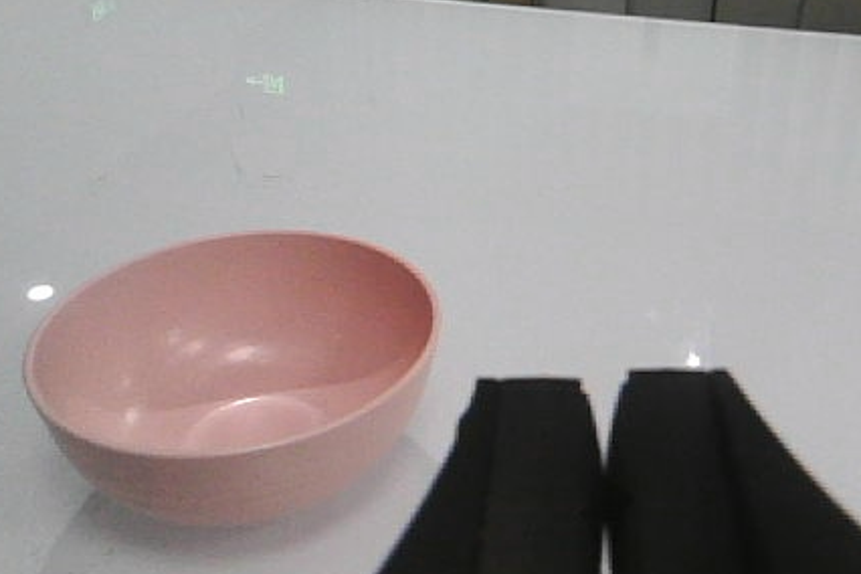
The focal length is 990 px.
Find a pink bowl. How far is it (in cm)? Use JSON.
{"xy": [225, 380], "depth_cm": 39.5}
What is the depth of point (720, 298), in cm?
50.2
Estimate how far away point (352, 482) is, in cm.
33.9
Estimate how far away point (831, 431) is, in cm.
41.6
